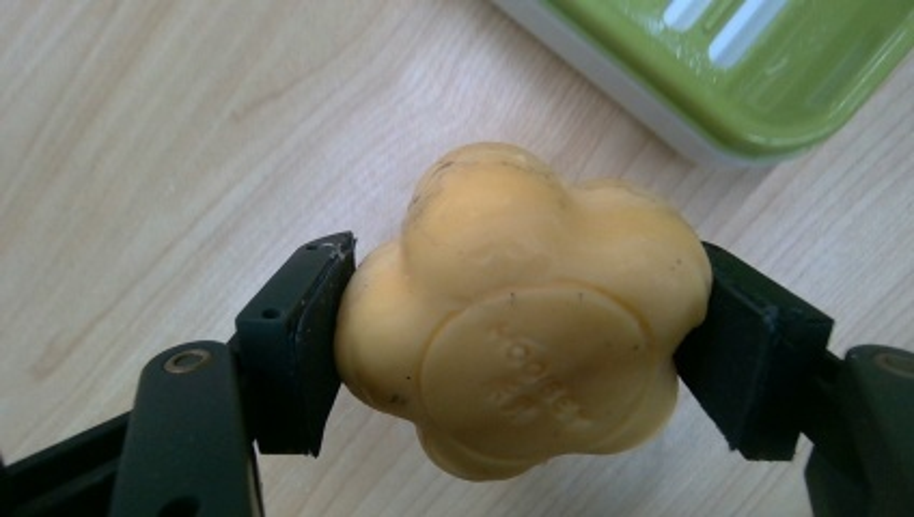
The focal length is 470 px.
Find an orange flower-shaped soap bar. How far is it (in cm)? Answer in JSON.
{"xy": [522, 311], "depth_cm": 6.0}
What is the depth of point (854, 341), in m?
0.152
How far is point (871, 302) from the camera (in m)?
0.151
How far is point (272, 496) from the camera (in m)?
0.166
